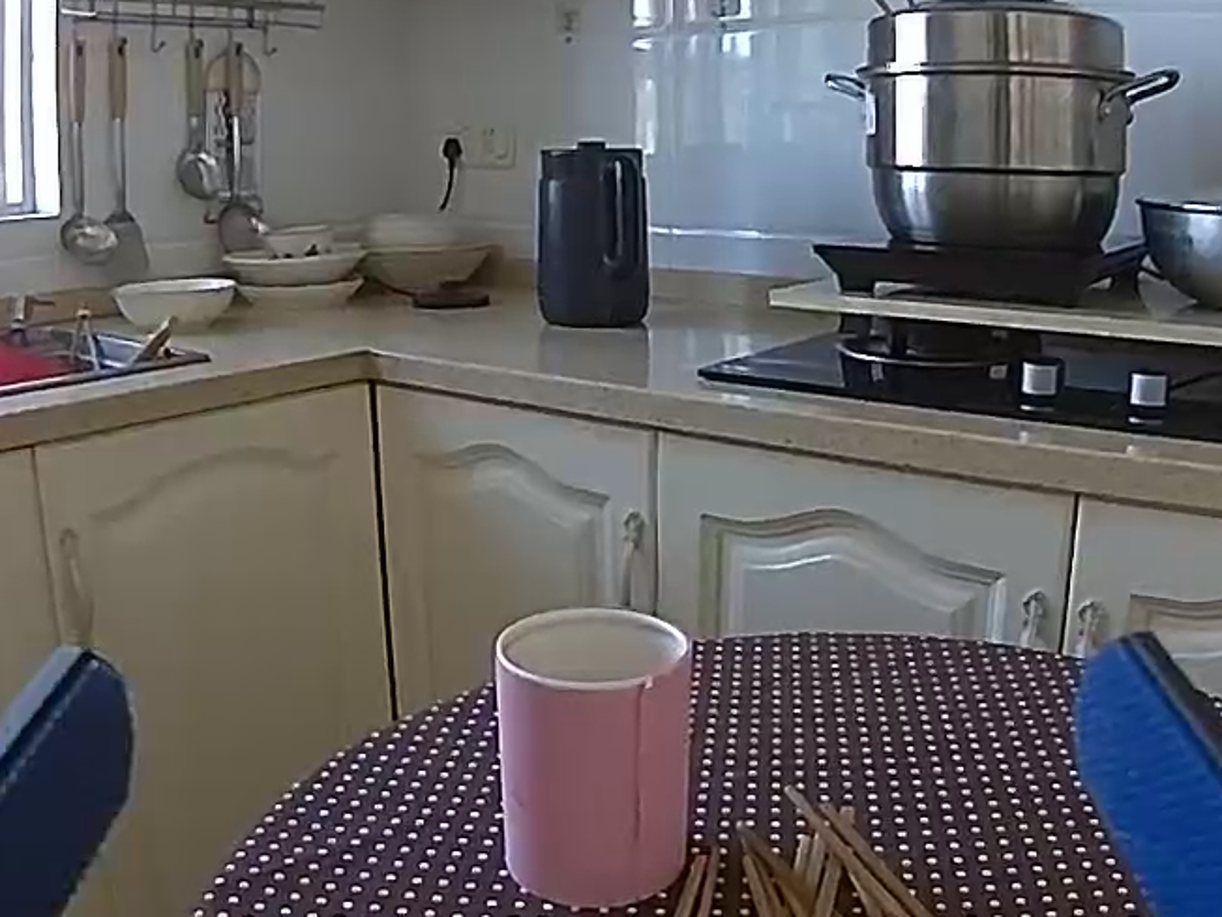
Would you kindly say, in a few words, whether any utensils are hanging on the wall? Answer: Yes, several are hanging there.
For this image, determine the depth of the pink cup at 593,756. [inches] Answer: 17.0 inches
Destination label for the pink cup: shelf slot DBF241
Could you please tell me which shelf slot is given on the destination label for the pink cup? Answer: The pink cup should go to shelf slot DBF241.
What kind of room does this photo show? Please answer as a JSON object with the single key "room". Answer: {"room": "kitchen"}
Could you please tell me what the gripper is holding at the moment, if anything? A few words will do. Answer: Nothing at the moment.
